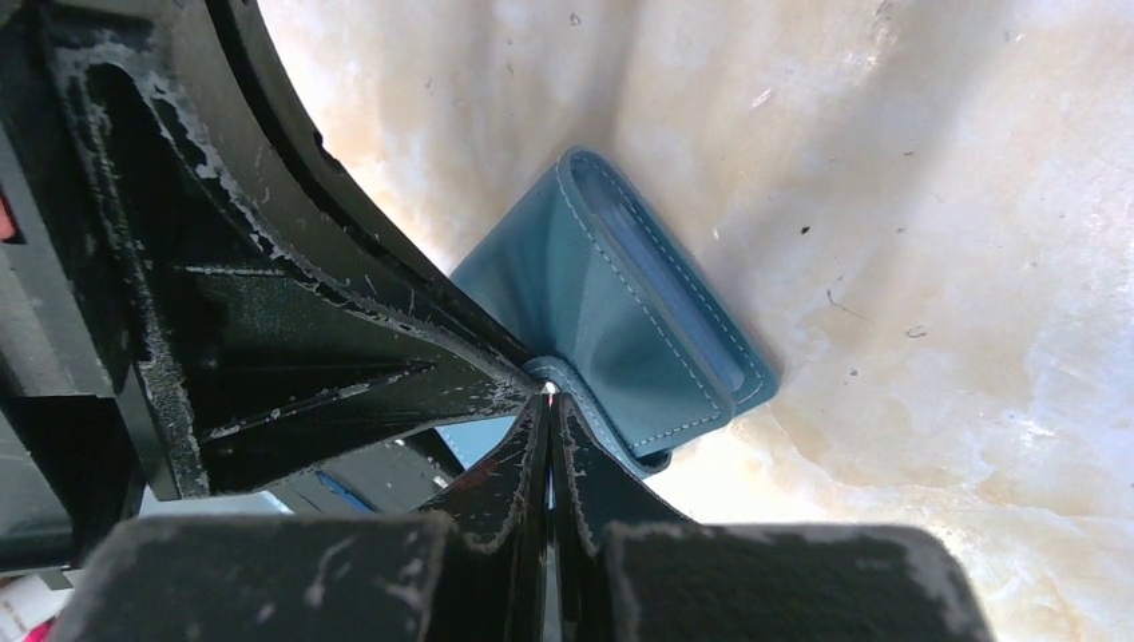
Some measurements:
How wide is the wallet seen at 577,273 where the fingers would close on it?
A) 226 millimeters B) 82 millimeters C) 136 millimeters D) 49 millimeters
D

